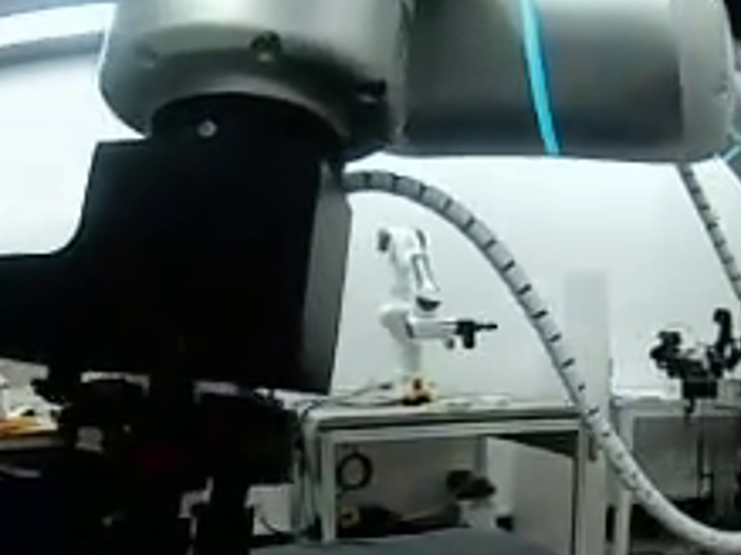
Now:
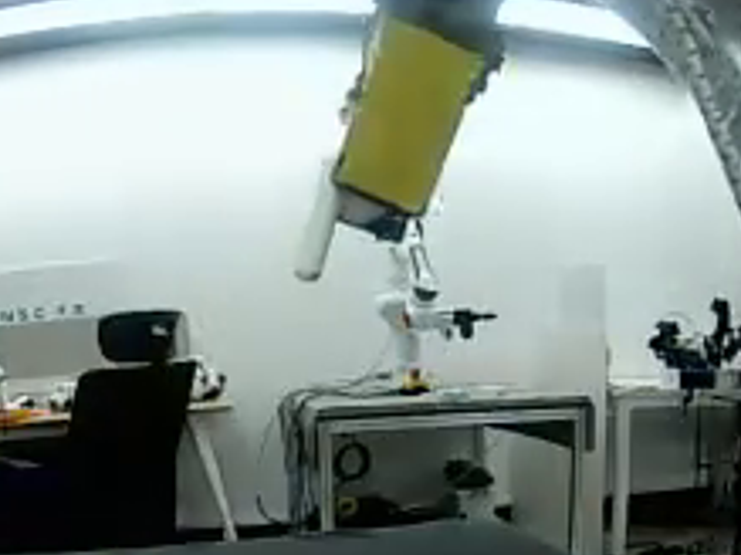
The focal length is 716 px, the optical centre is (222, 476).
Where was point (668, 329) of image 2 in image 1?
[670, 339]
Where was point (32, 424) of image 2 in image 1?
[33, 433]
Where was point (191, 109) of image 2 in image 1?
hidden
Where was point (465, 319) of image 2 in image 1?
[467, 329]
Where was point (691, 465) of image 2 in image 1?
[693, 475]
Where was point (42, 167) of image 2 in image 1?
[44, 175]
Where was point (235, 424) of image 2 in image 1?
hidden
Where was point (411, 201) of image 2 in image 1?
moved
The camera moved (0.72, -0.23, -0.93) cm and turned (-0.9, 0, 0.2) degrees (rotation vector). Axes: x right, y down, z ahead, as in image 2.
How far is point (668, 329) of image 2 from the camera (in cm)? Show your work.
Same point in image 1: (670, 339)
Lens distortion: too large to triangulate
Depth ≈ 258.5 cm
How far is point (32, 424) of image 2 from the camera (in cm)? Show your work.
Same point in image 1: (33, 433)
Lens distortion: small
Corrected for the turn = (33, 433) rotated by (0.9, 0, -0.2) degrees = (33, 422)
Parallax in y = 422 - 424 = -2 px, too small to triangulate
Depth ≈ 254.0 cm
